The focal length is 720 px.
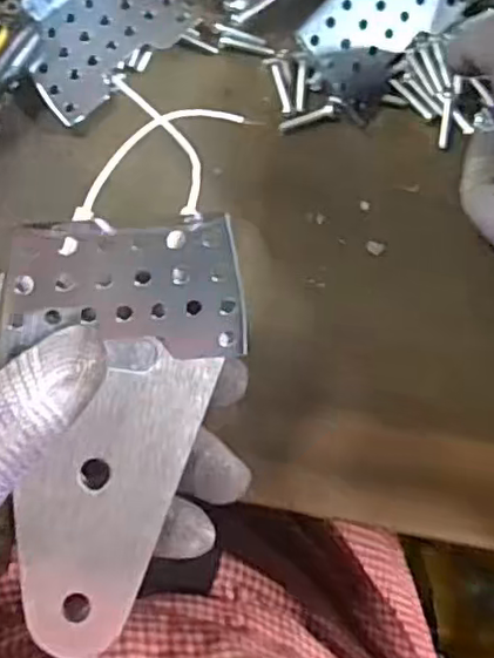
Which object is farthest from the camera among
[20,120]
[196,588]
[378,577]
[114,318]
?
[378,577]

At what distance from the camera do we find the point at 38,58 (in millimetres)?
268

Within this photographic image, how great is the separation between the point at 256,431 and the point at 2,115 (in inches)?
6.20

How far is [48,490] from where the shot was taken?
21.1 centimetres

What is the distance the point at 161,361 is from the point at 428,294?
121mm

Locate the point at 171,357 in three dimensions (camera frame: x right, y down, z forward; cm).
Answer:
(-2.2, 0.7, 21.5)

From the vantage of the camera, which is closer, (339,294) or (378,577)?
(339,294)

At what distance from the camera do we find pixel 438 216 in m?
0.291

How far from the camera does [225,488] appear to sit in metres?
0.224

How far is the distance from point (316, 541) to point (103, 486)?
21.9cm

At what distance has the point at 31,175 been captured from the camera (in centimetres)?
27.5

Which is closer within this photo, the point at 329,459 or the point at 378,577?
the point at 329,459

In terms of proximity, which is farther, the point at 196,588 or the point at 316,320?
the point at 196,588

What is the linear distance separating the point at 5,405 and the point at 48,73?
0.491ft

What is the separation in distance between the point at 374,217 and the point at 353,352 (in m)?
0.053

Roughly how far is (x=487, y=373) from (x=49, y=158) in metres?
0.184

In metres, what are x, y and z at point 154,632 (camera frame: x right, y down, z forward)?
(-0.035, 0.104, 0.282)

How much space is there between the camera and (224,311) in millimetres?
213

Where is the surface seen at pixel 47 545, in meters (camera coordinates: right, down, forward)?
(-0.057, 0.060, 0.215)

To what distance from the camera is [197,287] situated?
0.208 m

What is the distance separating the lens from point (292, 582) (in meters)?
0.406

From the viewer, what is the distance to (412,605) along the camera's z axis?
472 mm

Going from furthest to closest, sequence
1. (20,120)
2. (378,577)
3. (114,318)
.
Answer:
(378,577) > (20,120) > (114,318)
